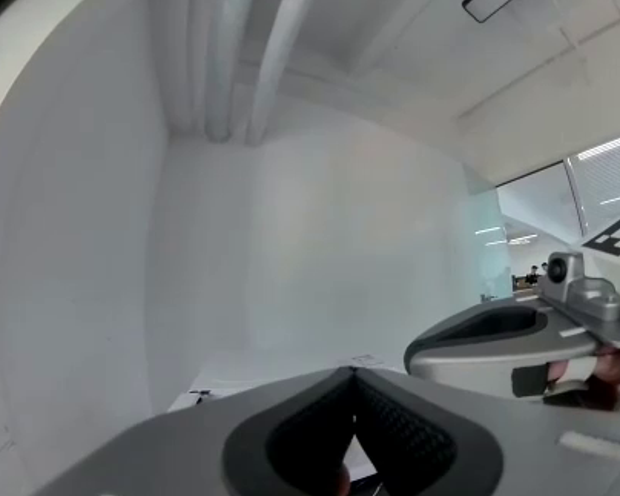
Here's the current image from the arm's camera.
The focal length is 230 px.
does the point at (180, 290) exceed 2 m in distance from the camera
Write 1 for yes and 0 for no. 0
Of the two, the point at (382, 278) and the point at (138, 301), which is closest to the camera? the point at (138, 301)
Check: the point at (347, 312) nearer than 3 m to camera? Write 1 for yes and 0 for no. 1
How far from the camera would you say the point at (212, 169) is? around 1.27 m
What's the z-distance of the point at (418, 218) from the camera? around 1.59 m
